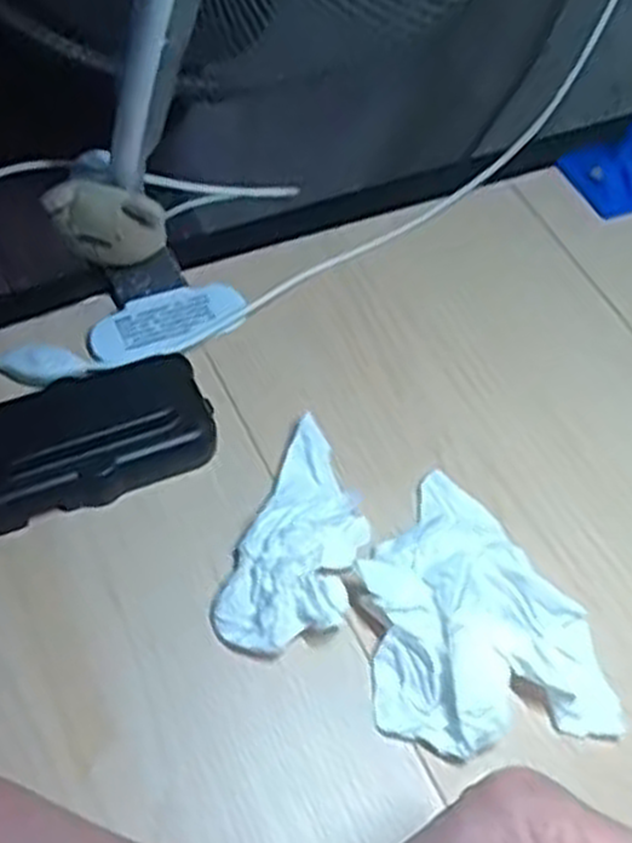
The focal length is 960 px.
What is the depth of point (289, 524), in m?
0.362
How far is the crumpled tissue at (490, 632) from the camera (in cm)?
36.2
